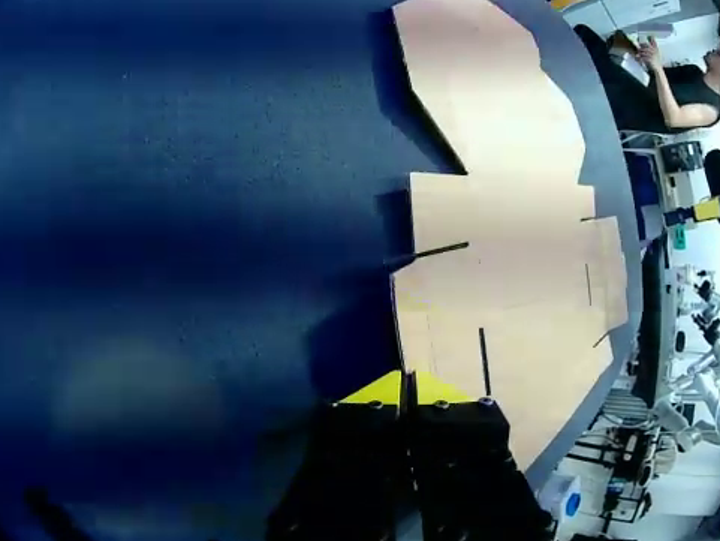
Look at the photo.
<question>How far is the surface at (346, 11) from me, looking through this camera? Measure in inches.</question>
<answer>5.0 inches</answer>
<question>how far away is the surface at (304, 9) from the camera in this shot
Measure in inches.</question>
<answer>4.5 inches</answer>
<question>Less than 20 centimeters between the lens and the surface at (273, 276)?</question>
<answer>yes</answer>
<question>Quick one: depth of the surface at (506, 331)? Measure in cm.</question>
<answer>16.8 centimeters</answer>
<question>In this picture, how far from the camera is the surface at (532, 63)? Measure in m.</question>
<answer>0.236 meters</answer>
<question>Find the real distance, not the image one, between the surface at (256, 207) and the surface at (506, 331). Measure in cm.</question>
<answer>14.8 centimeters</answer>
